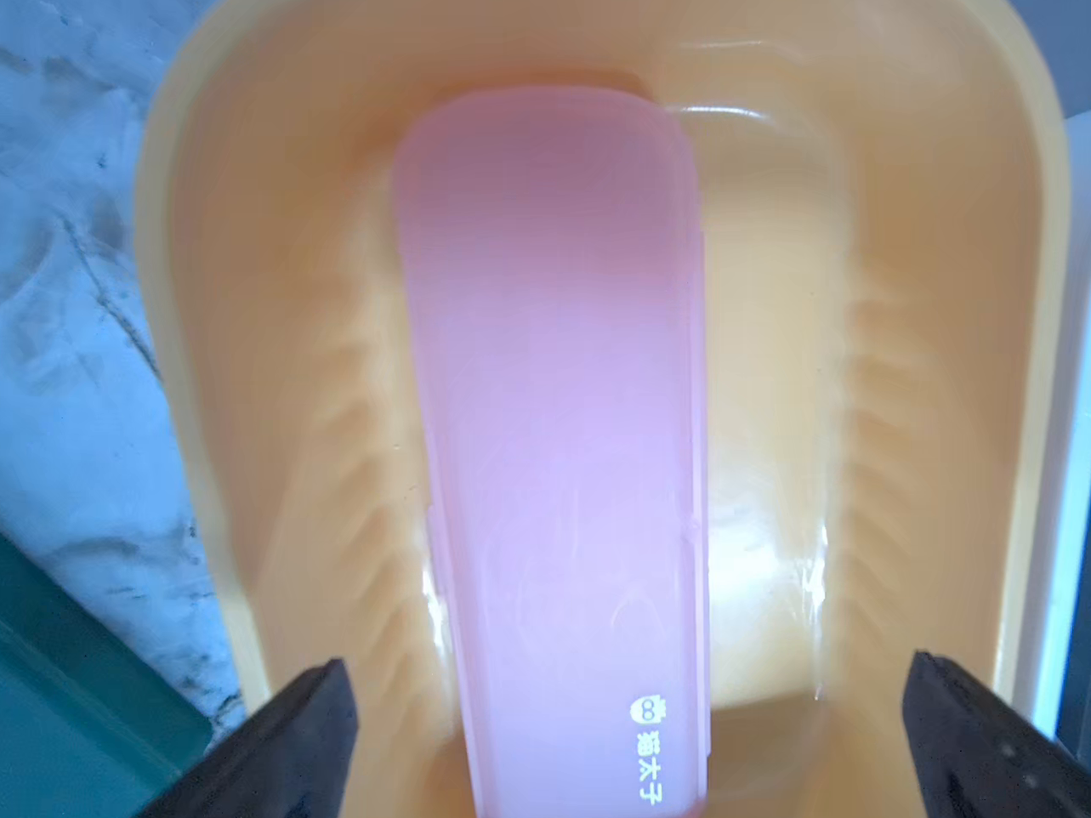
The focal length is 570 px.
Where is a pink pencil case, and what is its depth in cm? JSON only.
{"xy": [555, 412], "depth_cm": 14.8}
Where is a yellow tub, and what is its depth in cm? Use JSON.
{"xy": [194, 281], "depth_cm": 9.9}
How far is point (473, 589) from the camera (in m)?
0.157
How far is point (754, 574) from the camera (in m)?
0.189
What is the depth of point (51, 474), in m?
0.164
